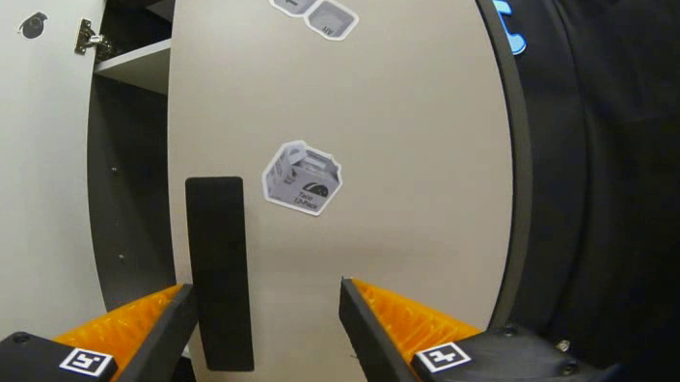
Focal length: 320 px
Input: How far back from the lens is the point at <185, 36>?
Output: approximately 8.4 in
Input: How far back from the lens is the point at <490, 26>?
Output: approximately 8.1 in
Input: How far back from the lens is the point at <369, 218>?
Output: approximately 8.9 in
Input: How far back from the lens is the point at <376, 157>?
Output: approximately 8.7 in
Input: How far back from the lens is the point at <314, 134>?
Output: approximately 8.7 in
Input: How far back from the lens is the point at <178, 39>?
Output: approximately 8.4 in
